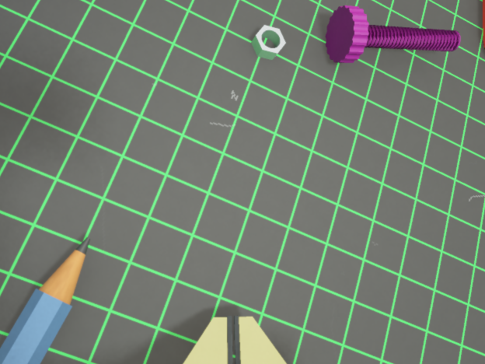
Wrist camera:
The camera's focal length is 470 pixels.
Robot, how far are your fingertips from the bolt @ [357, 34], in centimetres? About 10.3 centimetres straight-line.
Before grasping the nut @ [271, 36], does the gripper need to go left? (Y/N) N
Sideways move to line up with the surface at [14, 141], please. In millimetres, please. Around 63 millimetres left.
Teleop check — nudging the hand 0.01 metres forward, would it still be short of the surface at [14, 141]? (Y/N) Y
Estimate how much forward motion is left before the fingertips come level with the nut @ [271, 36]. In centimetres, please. The nut @ [271, 36] is 6.7 centimetres ahead.
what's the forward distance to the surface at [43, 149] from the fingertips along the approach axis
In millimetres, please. Close to 23 millimetres.
